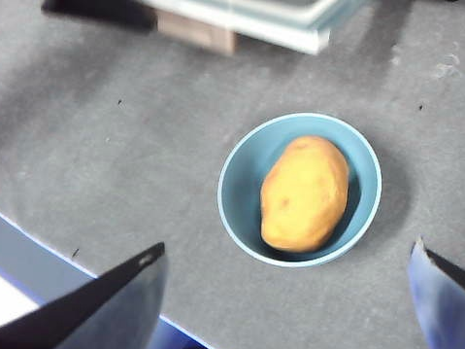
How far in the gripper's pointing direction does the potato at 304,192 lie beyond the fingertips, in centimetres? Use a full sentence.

Only counting the approach direction, the potato at 304,192 is forward of the fingertip plane by 16.9 cm.

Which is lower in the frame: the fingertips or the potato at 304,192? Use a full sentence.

The fingertips are lower in the frame.

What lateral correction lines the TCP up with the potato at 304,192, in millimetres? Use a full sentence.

The off-center distance of the potato at 304,192 from the gripper centerline is 11 mm right.

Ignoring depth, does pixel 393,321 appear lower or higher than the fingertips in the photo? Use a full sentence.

Pixel 393,321 is lower in the photo.

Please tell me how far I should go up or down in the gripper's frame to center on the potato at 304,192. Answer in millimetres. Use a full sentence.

For the arm to point straight at the potato at 304,192, its up/down shift in the end effector's frame is 56 mm down.

